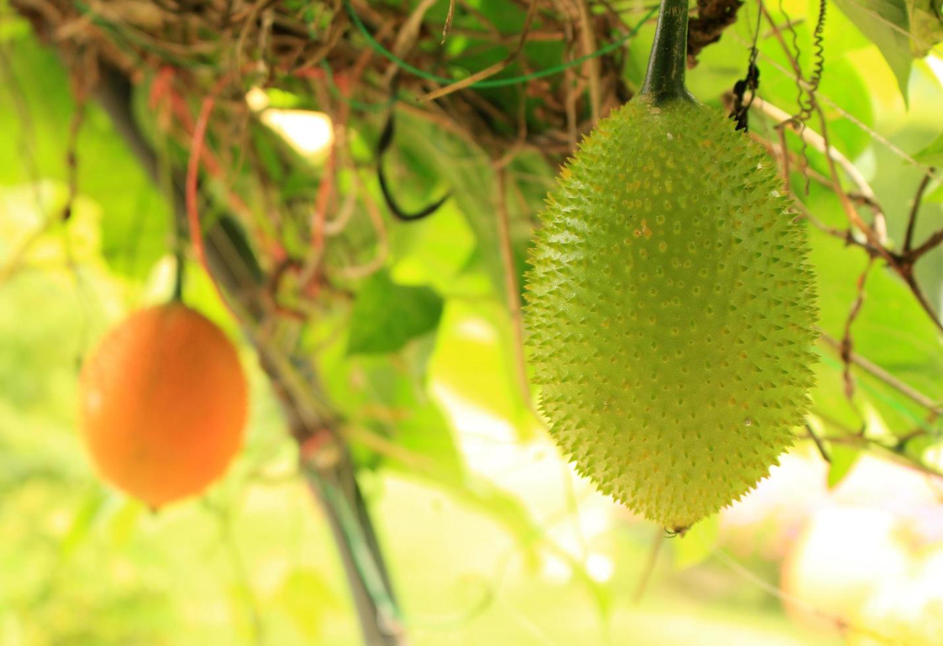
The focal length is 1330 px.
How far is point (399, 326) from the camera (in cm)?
73.9
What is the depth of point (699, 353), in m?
0.462
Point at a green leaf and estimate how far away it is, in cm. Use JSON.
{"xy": [391, 315], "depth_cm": 74.1}
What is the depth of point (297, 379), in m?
0.862
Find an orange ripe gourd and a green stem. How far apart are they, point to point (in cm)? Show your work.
Orange ripe gourd: pixel (162, 405), depth ~ 73.2 cm
Green stem: pixel (178, 273), depth ~ 78.8 cm
Difference across the image ~ 7.4 cm
Depth difference = 78.8 - 73.2 = 5.6 cm
Straight-line distance = sqrt(difference across the image**2 + depth difference**2) = sqrt(7.4**2 + 5.6**2) = 9.3 cm
